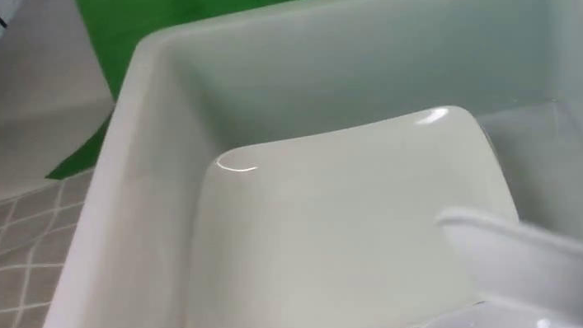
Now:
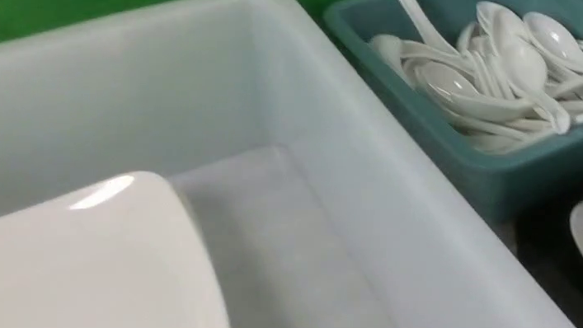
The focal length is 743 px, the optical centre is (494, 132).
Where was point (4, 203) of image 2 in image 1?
[341, 120]
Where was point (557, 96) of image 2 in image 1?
out of view
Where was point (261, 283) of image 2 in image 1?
[541, 214]
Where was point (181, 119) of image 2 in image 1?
[482, 68]
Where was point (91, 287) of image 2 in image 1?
[411, 192]
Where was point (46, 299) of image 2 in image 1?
[377, 196]
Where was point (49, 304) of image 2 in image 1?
[379, 200]
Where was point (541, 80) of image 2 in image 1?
out of view
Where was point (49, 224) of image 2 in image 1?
[380, 138]
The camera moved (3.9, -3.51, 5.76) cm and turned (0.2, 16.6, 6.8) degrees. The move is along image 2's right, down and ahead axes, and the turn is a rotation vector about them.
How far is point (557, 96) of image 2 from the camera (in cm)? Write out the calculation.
In image 1: out of view, so can't triangulate
Estimated depth ~ 65.6 cm
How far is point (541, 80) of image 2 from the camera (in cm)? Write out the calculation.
In image 1: out of view, so can't triangulate
Estimated depth ~ 64.4 cm
